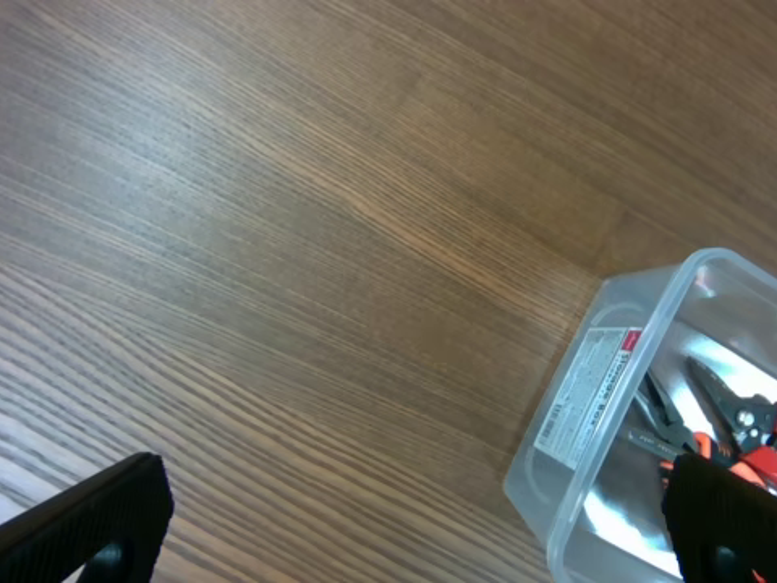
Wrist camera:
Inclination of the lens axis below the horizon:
82 deg
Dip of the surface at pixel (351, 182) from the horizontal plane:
0 deg
